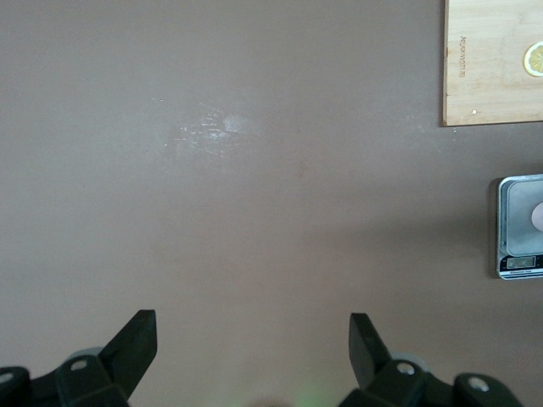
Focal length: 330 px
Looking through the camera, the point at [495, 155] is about 0.624m away.
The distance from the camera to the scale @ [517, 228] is 0.608m.
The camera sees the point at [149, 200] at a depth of 0.642m.
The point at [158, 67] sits 0.603m from the camera.
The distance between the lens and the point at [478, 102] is 0.598m.
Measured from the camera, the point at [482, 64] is 0.588m away.
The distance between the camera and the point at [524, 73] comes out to 0.589m.
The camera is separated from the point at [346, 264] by 0.660m.
